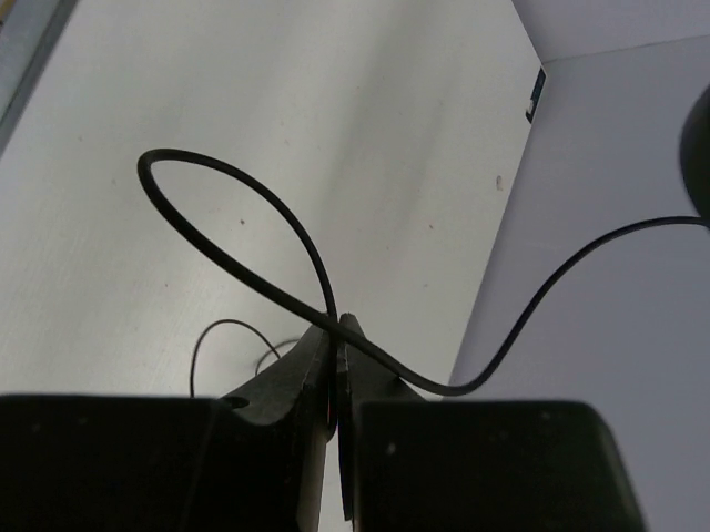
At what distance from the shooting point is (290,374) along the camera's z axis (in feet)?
0.294

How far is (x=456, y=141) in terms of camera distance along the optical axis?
2.229ft

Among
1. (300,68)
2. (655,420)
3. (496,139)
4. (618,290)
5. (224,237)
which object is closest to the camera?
(224,237)

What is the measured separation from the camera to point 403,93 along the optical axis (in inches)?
22.51

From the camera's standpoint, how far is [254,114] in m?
0.424

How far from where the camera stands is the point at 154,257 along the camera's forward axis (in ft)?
1.239

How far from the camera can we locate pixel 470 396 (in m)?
0.769

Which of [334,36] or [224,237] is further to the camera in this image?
[334,36]

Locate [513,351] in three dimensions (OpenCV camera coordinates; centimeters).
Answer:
(27.2, 13.7, 74.7)

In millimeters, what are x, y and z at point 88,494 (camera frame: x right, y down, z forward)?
(-19, 16, 30)

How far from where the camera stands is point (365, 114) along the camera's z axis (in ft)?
1.735

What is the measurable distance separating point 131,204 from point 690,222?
746 millimetres

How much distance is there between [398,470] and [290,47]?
47.9 centimetres

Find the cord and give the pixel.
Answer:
[227, 175]

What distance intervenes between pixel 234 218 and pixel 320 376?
0.363 metres

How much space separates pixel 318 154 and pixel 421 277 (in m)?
0.271

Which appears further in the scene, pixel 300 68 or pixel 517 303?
pixel 517 303

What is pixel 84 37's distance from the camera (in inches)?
12.40
